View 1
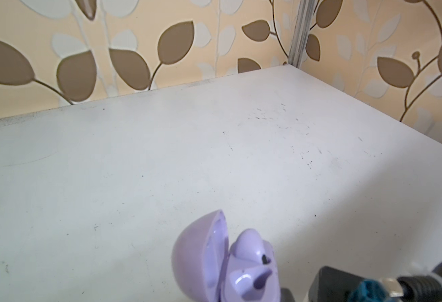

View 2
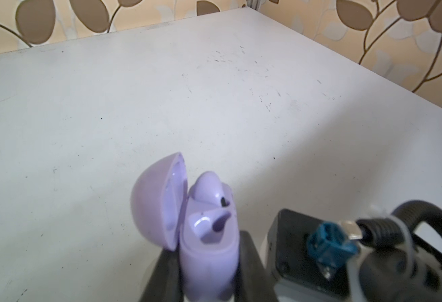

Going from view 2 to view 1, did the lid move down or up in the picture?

down

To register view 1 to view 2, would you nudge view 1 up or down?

up

